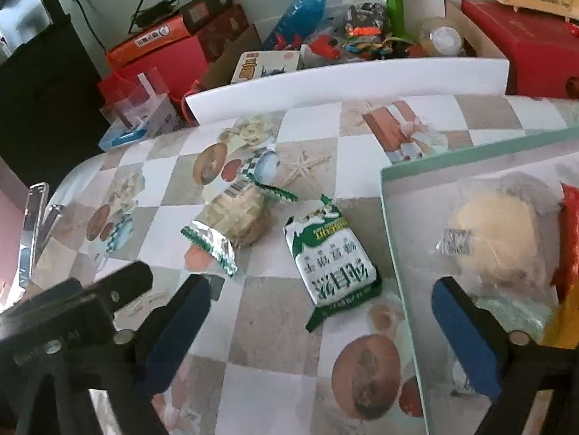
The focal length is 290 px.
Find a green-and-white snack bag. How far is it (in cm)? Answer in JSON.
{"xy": [335, 263], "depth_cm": 16.7}
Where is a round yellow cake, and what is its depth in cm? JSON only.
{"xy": [493, 235], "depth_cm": 12.6}
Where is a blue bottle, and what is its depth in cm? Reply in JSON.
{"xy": [305, 11], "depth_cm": 44.0}
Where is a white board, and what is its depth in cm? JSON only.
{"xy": [347, 86], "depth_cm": 30.2}
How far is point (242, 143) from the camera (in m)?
0.288
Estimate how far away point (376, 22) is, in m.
0.433
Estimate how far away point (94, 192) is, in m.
0.315
